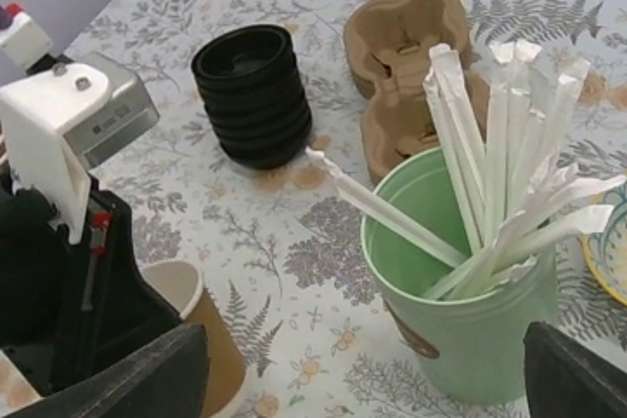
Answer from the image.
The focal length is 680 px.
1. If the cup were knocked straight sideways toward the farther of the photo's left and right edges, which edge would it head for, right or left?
left
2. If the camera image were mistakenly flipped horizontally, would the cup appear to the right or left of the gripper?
left
